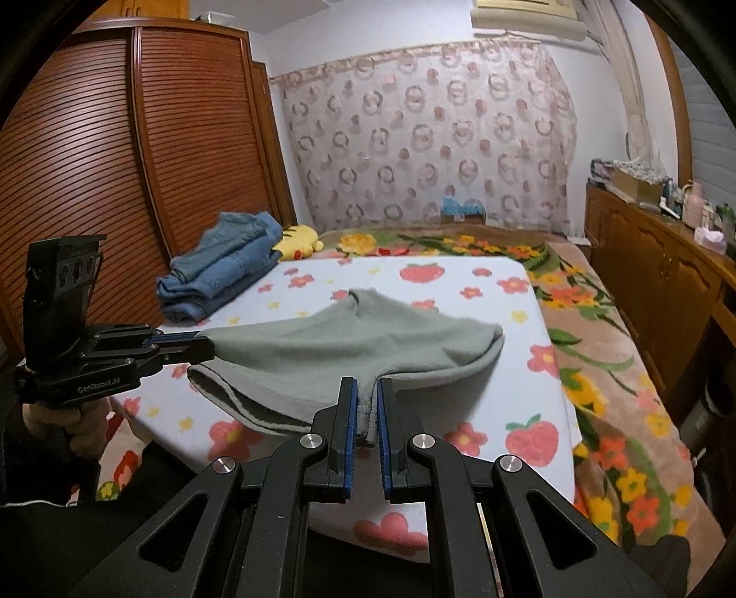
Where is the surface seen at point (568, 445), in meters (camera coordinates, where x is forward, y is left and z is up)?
(0.163, -0.146, -0.090)

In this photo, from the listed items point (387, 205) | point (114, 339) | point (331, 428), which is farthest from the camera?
point (387, 205)

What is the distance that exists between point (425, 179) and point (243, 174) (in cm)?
129.6

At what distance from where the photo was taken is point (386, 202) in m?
2.133

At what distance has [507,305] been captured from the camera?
1.096ft

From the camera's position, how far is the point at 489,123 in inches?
62.47

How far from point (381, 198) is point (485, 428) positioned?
2.181 m

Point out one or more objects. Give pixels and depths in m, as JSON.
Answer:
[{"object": "flowered bed", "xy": [483, 295], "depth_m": 0.369}]

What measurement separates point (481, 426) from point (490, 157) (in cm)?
209.2

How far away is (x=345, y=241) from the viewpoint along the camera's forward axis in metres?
1.424

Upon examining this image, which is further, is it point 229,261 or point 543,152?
point 543,152

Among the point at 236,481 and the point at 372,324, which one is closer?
the point at 236,481

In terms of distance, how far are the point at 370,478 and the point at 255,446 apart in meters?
0.098

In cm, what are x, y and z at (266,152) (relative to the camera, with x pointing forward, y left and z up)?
(139.5, 56.1, 93.6)

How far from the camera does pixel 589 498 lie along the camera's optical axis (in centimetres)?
30.0

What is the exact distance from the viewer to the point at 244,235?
0.544m

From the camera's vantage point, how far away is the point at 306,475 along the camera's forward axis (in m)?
0.071

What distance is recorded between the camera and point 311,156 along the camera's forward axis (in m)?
2.116
